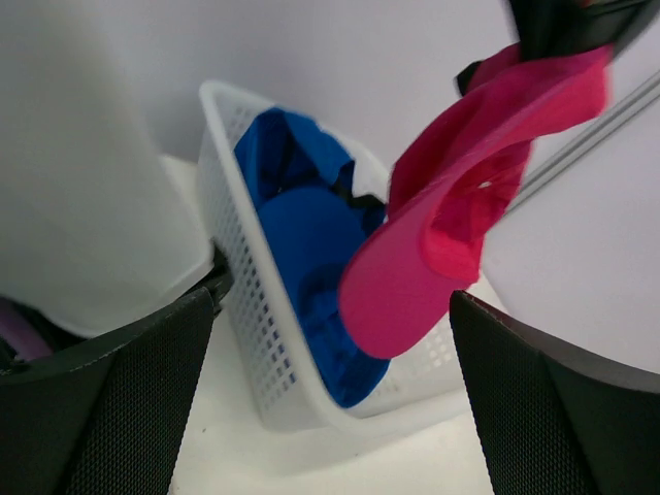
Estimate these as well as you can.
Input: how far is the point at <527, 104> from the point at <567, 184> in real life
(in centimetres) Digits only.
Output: 69.1
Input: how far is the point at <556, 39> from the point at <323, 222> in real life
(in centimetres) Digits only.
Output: 24.9
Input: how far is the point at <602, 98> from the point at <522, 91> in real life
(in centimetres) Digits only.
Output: 4.2
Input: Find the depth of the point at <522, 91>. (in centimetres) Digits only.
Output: 20.5
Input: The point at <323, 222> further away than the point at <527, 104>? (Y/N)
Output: Y
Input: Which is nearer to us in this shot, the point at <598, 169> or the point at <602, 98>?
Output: point at <602, 98>
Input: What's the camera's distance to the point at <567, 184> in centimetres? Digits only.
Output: 78.4
